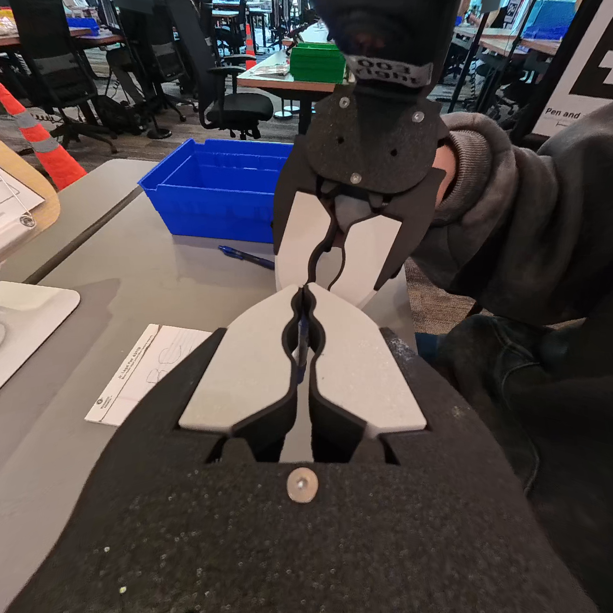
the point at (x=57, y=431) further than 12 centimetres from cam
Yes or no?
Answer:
Yes
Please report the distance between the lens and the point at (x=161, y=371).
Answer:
30.9 centimetres
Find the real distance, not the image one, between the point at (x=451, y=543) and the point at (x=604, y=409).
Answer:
32.5 centimetres
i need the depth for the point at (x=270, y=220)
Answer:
43.4 centimetres
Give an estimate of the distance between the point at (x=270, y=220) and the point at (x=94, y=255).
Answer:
31.2 centimetres
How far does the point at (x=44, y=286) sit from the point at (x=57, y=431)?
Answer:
24.4 centimetres
